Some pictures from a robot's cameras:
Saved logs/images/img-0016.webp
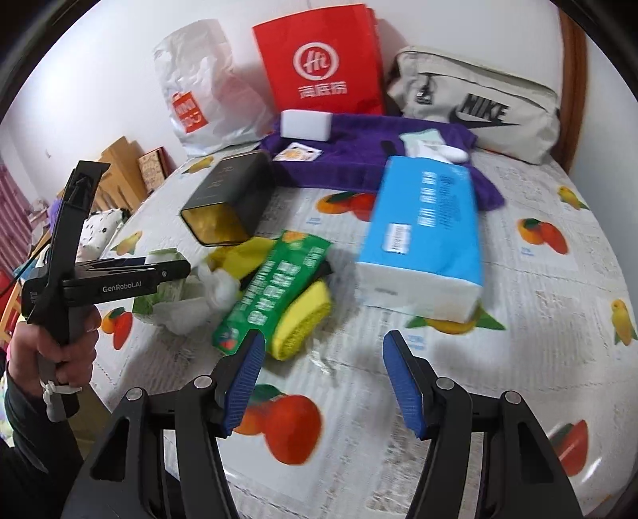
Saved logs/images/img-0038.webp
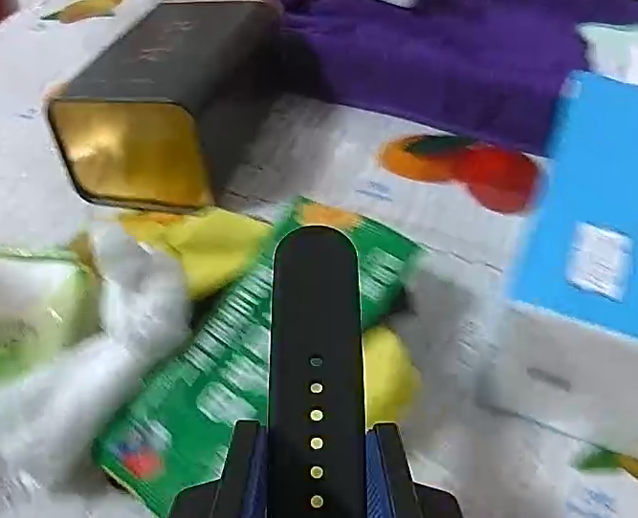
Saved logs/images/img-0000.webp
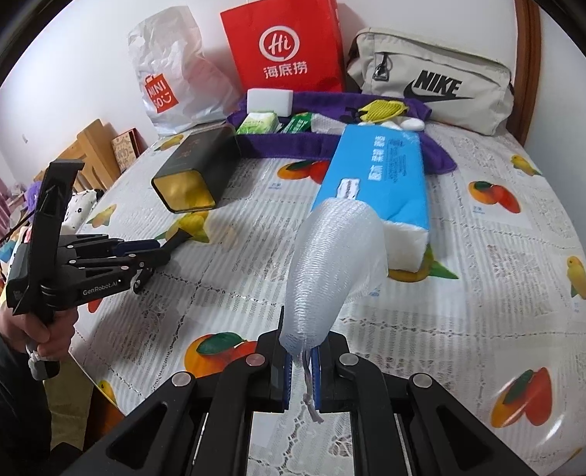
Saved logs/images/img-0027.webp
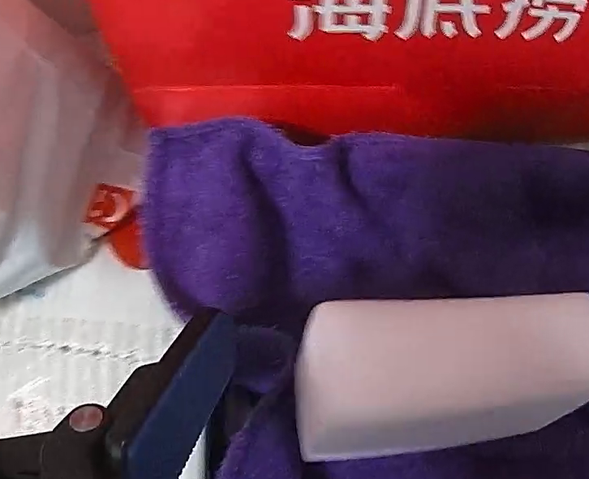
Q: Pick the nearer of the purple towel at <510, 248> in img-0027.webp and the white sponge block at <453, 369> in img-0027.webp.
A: the white sponge block
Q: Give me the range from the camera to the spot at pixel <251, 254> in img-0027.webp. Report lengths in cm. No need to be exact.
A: 17cm
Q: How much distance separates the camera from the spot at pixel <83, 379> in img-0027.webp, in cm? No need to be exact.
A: 19cm
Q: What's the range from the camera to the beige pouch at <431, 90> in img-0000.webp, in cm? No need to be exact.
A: 32cm
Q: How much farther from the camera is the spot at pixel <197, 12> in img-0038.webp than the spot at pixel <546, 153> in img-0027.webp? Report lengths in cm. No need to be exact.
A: 12cm
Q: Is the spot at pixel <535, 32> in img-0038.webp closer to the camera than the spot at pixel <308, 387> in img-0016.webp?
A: no
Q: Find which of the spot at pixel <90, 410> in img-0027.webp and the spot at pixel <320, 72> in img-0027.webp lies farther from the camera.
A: the spot at pixel <320, 72> in img-0027.webp
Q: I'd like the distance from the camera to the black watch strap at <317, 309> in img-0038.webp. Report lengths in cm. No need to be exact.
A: 14cm
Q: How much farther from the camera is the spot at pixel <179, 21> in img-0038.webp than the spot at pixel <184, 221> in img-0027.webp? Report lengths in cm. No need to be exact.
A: 12cm
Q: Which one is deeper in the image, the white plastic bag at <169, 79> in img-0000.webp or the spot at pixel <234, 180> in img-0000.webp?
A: the white plastic bag at <169, 79> in img-0000.webp
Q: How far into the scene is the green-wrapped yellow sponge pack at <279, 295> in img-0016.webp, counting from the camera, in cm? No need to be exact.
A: 19cm
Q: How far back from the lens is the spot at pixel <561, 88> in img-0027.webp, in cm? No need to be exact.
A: 16cm
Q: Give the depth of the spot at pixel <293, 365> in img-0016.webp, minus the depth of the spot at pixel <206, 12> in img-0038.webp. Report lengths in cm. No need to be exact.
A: -12cm
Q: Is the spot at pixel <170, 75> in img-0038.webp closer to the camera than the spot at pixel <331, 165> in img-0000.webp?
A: no
